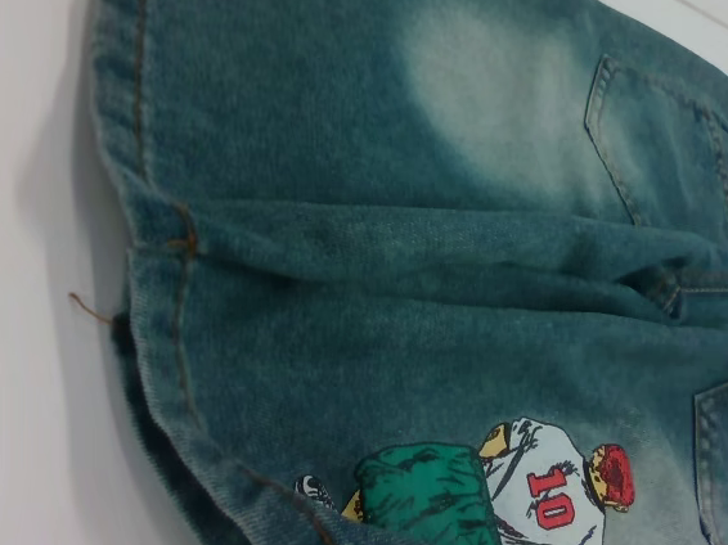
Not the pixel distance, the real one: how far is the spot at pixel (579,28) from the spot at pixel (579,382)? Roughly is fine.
Roughly 21 centimeters
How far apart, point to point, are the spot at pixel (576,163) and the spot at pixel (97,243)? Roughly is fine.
Roughly 24 centimeters
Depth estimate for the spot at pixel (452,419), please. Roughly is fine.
Roughly 26 centimeters
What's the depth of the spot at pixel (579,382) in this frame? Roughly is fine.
Roughly 29 centimeters
